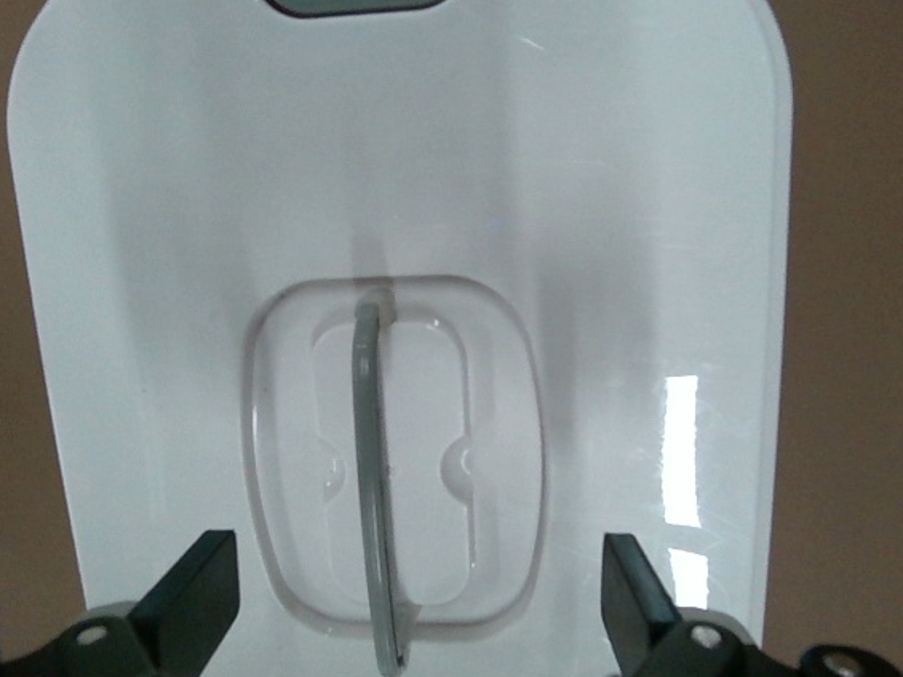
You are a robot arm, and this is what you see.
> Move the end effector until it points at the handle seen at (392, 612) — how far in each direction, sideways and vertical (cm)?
Left: 1.2 centimetres, then down: 3.5 centimetres.
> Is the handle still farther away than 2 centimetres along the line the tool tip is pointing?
Yes.
